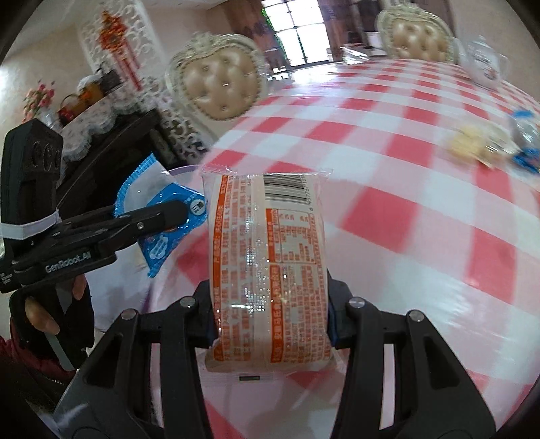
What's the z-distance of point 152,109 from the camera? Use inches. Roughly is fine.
61
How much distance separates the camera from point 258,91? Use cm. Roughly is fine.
96
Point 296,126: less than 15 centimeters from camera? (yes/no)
No.
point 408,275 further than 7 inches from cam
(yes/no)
No.
